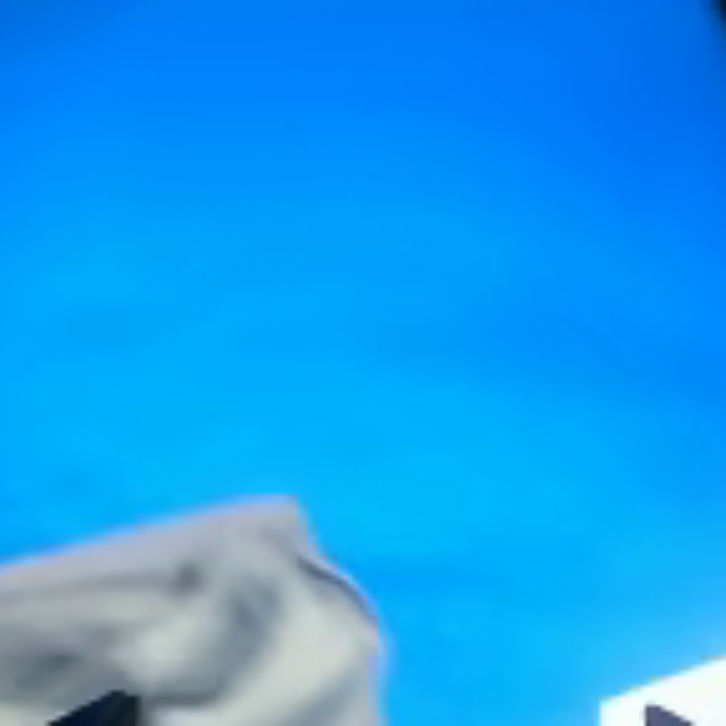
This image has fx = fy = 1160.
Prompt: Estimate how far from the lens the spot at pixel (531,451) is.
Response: Roughly 0.456 m

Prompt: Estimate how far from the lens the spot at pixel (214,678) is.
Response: Roughly 0.427 m

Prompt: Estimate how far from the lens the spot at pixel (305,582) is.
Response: Roughly 0.438 m

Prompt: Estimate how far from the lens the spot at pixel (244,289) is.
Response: Roughly 0.462 m

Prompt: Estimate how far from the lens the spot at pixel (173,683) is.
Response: Roughly 0.426 m

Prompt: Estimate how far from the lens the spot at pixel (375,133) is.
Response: Roughly 0.481 m

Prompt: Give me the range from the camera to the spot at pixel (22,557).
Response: Roughly 0.432 m

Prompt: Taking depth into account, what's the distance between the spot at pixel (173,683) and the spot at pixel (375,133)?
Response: Roughly 0.233 m

